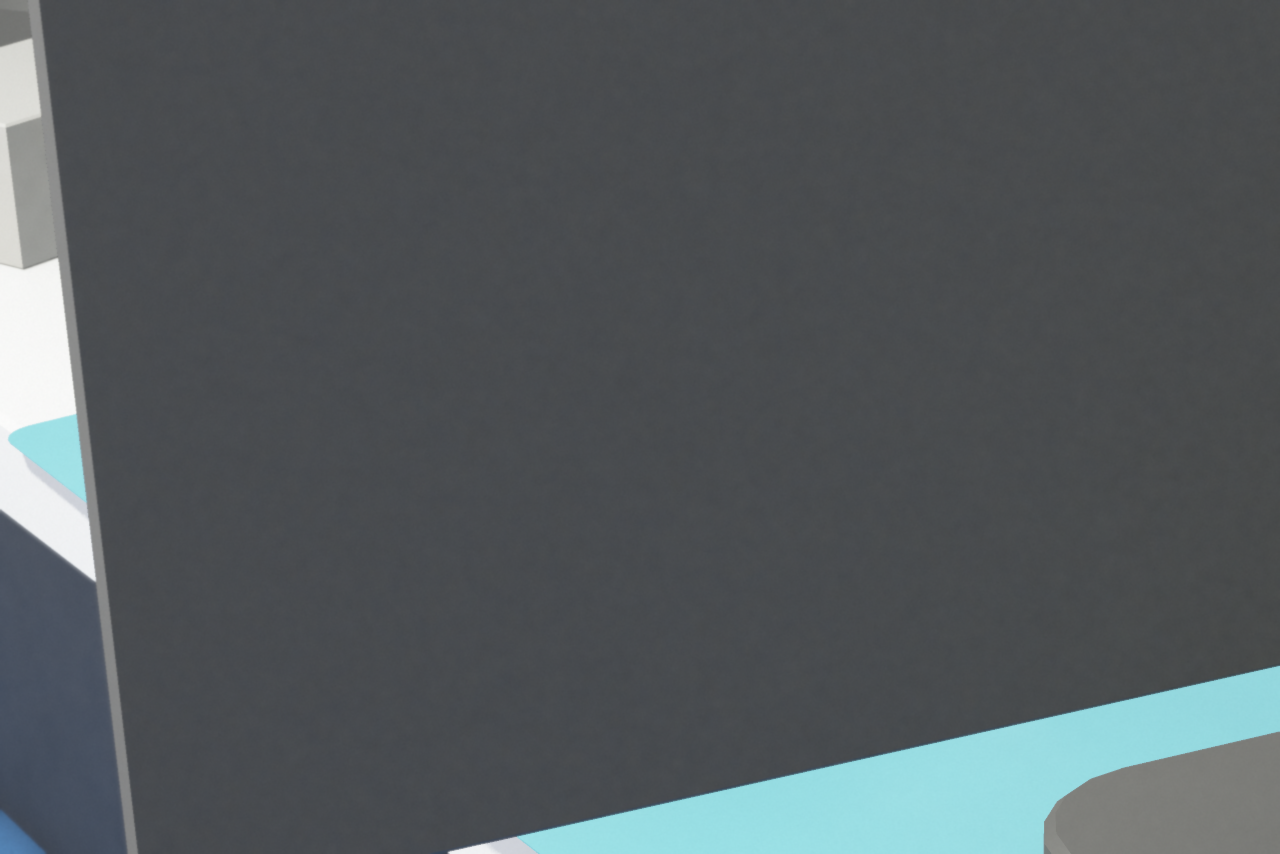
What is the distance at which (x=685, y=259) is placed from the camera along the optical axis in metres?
0.39

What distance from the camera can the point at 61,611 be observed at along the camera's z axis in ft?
6.54

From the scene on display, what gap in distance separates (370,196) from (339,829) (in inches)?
3.37

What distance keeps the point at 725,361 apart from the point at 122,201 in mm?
83

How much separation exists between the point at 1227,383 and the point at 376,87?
134mm

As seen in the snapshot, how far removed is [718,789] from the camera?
0.42 metres

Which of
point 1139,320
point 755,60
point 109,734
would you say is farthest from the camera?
point 109,734

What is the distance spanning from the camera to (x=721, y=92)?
1.268ft

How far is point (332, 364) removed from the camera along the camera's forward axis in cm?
37.9

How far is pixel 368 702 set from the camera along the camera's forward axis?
39.7 centimetres

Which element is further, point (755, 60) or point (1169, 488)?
point (1169, 488)

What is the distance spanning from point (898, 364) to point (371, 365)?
73 mm

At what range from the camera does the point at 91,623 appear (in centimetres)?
195.2

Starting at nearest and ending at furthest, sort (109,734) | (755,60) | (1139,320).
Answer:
(755,60) < (1139,320) < (109,734)

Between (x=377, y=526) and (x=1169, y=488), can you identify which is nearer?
(x=377, y=526)

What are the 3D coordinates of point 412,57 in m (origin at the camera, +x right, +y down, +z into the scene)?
(-0.027, -0.045, 0.370)

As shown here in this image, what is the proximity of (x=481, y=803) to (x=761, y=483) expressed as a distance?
2.23 inches

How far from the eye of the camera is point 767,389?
0.40 meters

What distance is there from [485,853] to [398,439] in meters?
0.23

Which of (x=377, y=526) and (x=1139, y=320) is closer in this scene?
(x=377, y=526)

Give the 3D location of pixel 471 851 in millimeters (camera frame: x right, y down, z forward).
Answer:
(-33, 84, 607)

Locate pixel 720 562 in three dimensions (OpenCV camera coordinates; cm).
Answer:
(1.1, 1.8, 40.9)

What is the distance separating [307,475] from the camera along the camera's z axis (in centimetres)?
38.3
